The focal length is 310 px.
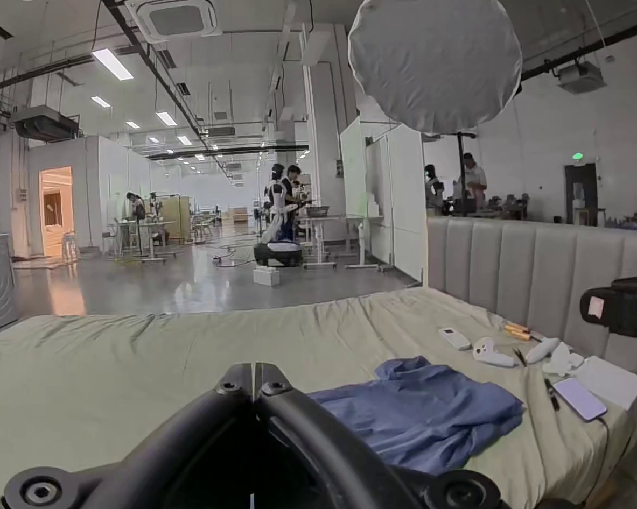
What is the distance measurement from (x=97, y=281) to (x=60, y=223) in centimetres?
369.3

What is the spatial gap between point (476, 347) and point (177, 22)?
4.074 m

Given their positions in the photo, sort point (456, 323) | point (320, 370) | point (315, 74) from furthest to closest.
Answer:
point (315, 74) → point (456, 323) → point (320, 370)

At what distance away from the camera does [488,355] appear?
76.6 cm

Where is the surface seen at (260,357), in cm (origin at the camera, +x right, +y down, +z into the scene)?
(-16.2, 30.6, 86.3)

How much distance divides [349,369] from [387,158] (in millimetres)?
3506

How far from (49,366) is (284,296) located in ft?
8.433

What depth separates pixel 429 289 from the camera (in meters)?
1.448

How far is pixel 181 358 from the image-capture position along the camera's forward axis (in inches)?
32.35

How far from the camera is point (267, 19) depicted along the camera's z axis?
495.5 cm

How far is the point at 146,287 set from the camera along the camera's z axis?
11.533ft

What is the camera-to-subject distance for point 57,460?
0.337 metres

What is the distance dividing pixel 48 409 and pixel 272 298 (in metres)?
2.642

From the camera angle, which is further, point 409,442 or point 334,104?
point 334,104

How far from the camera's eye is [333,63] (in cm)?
601.8

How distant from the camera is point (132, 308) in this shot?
2738mm

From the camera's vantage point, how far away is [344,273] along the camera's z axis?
4008 mm

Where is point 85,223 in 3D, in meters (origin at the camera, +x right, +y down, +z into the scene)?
(-5.406, -0.681, 5.713)

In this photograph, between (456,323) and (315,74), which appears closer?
(456,323)

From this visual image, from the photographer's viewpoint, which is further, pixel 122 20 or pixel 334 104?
pixel 334 104

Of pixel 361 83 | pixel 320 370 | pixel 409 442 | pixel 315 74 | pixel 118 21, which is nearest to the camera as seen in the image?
pixel 409 442

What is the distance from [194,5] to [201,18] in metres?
0.261

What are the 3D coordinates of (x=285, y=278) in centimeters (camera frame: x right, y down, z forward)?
(-41.9, 30.7, 389.4)
